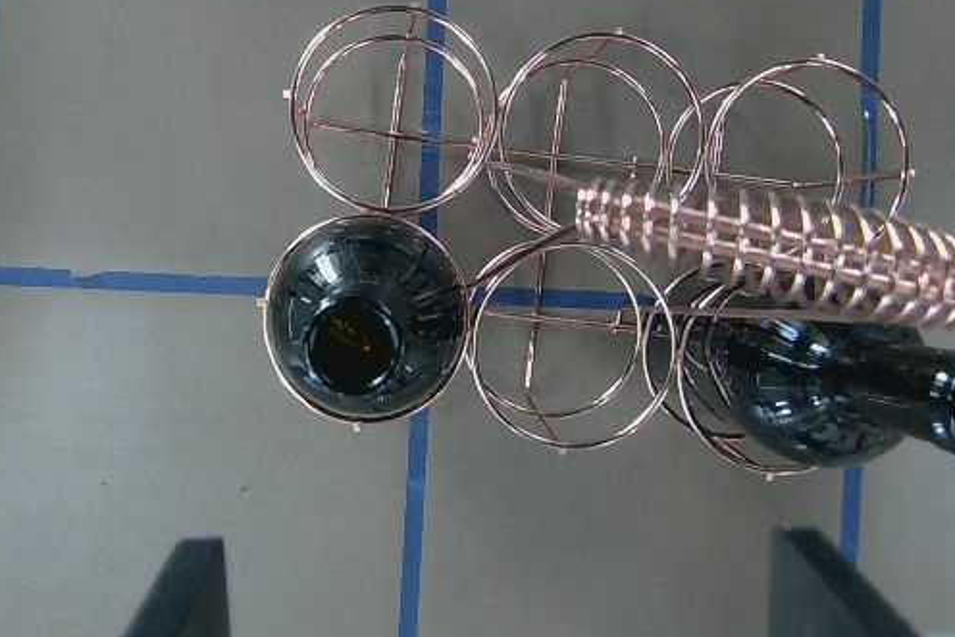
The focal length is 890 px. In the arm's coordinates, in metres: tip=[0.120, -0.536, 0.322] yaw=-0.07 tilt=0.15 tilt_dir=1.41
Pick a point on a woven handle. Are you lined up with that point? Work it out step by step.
Woven handle: pixel (807, 253)
Going straight down, the gripper lands at: (443, 363)
Offset right in the image ≈ 0.056 m
Offset up in the image ≈ 0.053 m
Image right, in the arm's axes = (cos(yaw), sin(yaw)) = (cos(-0.07), sin(-0.07)) = (0.998, -0.070)
Image up, in the arm's axes = (-sin(yaw), cos(yaw)) = (0.070, 0.998)
Move = offset right · image right + offset up · image up = 0.056 · (0.998, -0.070) + 0.053 · (0.070, 0.998) = (0.060, 0.049) m
New position = tip + move = (0.120, -0.536) + (0.060, 0.049) = (0.180, -0.487) m
Distance to move = √(0.060² + 0.049²) = 0.077 m
Lined up (within 0.02 m)? 0.077 ≥ 0.02, so no
